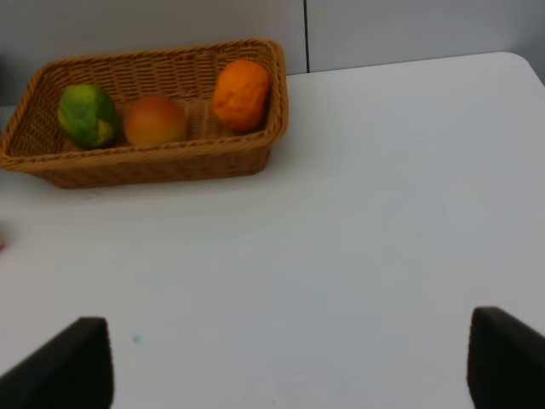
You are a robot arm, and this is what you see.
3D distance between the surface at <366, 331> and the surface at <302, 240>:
4 inches.
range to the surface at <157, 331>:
17 inches.
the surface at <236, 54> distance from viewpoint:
24 inches.
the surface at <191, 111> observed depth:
25 inches.
